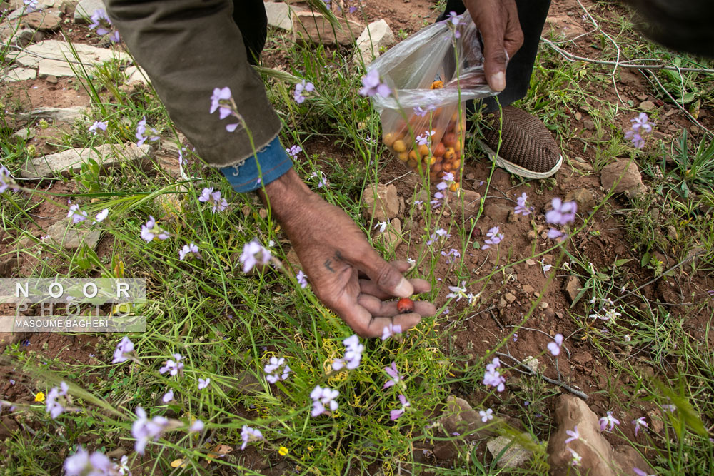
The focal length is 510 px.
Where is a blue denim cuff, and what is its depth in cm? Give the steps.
Pixel: (267, 170)
Opposite edges: (230, 183), (287, 153)
Size in the image = sqrt((287 - 230)^2 + (183 - 153)^2) = 64 px
True size: about 8.0 cm
Depth = focal length * true size / size in the image = 510 * 8.0 / 64 = 63.8 cm
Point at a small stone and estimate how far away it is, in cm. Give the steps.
Pixel: (83, 156)
Opposite edges: (20, 170), (153, 149)
Size in the image = sqrt((153 - 20)^2 + (170 - 149)^2) = 135 px
True size: about 24.4 cm
Depth = focal length * true size / size in the image = 510 * 24.4 / 135 = 92.2 cm
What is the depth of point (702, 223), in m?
0.838
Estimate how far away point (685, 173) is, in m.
0.889
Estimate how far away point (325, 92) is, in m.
0.936
